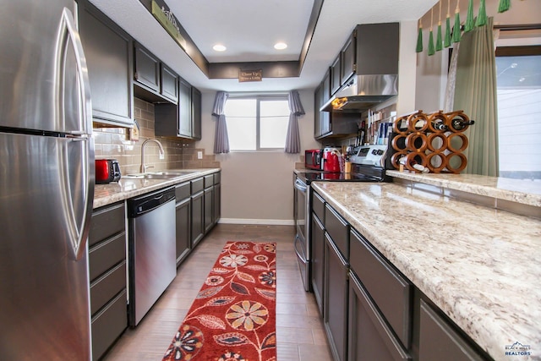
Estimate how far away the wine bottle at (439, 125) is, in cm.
176.3
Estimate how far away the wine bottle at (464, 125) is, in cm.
171.7
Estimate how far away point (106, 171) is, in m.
1.84
